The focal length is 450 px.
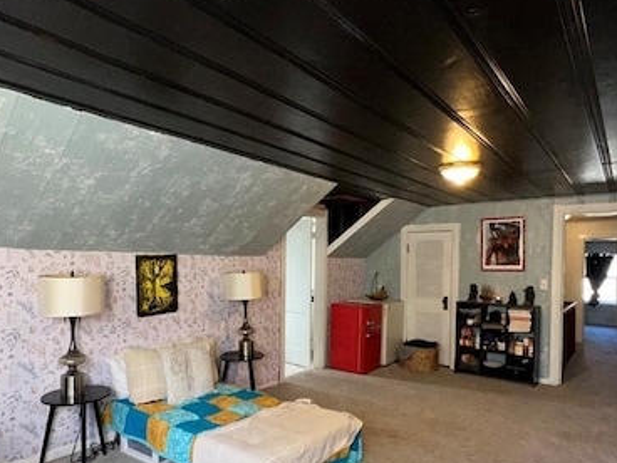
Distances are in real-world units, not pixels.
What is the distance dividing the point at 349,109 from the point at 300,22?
0.87 meters

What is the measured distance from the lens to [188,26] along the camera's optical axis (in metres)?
1.63

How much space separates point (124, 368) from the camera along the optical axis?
10.6 feet

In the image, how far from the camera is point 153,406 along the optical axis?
314cm

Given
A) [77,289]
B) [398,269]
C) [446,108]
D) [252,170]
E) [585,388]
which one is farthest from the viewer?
[398,269]

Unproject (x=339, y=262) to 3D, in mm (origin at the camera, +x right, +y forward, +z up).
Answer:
(428, 6314, -461)

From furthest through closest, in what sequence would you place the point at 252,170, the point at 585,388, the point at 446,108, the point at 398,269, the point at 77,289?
the point at 398,269
the point at 585,388
the point at 252,170
the point at 77,289
the point at 446,108

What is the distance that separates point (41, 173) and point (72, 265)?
37.4 inches

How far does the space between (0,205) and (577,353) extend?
26.2 feet

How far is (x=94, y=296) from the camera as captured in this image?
2.98m

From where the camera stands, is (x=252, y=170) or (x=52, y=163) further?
(x=252, y=170)

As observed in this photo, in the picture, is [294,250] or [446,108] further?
[294,250]

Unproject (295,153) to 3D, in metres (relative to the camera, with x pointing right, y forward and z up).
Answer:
(-0.10, 3.29, 0.55)

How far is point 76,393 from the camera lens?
9.68ft

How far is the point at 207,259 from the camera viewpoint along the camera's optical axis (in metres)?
4.38

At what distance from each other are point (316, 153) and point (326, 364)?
11.7ft

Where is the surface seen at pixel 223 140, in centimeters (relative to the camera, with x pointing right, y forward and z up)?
(-55, 292, 57)

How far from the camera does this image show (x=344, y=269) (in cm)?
641

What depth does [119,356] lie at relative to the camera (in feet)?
10.9

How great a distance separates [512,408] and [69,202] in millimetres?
4293

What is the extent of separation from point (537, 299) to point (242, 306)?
3563mm

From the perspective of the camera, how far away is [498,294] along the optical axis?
5.73 m
